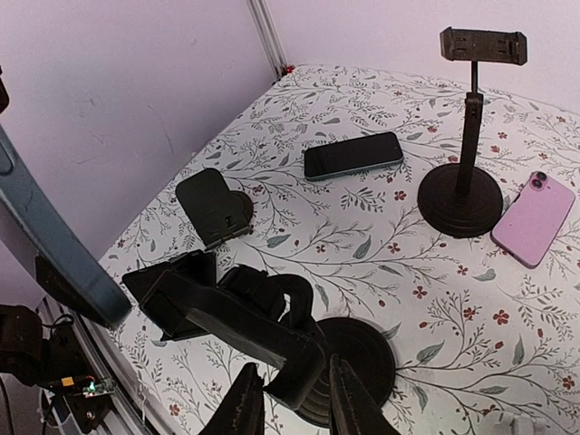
depth reading for point [241, 69] (centimetres):
68
estimated depth of point [542, 224] (centimetres):
28
depth reading for point [166, 33] (centimetres):
51
